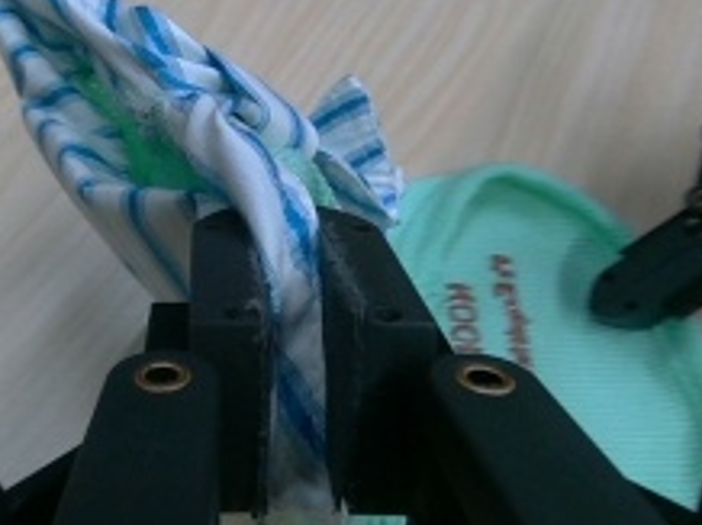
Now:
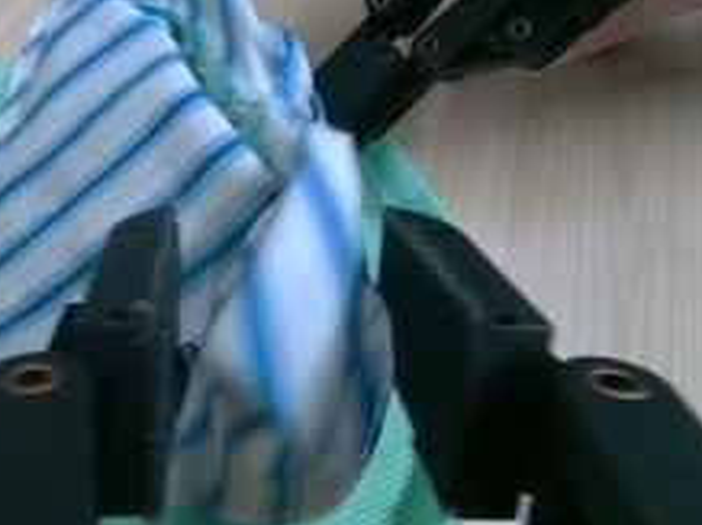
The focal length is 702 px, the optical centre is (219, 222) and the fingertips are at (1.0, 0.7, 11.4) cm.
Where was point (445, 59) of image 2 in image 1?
out of view
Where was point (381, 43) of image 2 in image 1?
[701, 238]
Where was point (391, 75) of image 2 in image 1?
out of view
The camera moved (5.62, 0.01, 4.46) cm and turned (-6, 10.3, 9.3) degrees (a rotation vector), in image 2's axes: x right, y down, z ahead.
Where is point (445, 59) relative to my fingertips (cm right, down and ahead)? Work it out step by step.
Same point in image 1: out of view, so can't triangulate
Depth by eye ≈ 18.1 cm
Right of the camera = (x - centre x) × depth / focal length = (445 - 219) × 18.1 / 702 = 5.8 cm
Down from the camera = (y - centre y) × depth / focal length = (59 - 222) × 18.1 / 702 = -4.2 cm
Offset = (right, down, depth) - fingertips = (5.8, -4.2, 18.1) - (1.0, 0.7, 11.4) = (4.8, -4.9, 6.7) cm
Would closing now pinch that exact spot? no
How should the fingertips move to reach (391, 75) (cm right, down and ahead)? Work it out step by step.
Same point in image 1: out of view, so can't triangulate
Depth by eye ≈ 19.0 cm
Right of the camera = (x - centre x) × depth / focal length = (391 - 219) × 19.0 / 702 = 4.7 cm
Down from the camera = (y - centre y) × depth / focal length = (75 - 222) × 19.0 / 702 = -4.0 cm
Offset = (right, down, depth) - fingertips = (4.7, -4.0, 19.0) - (1.0, 0.7, 11.4) = (3.7, -4.7, 7.6) cm
Would closing now pinch that exact spot? no
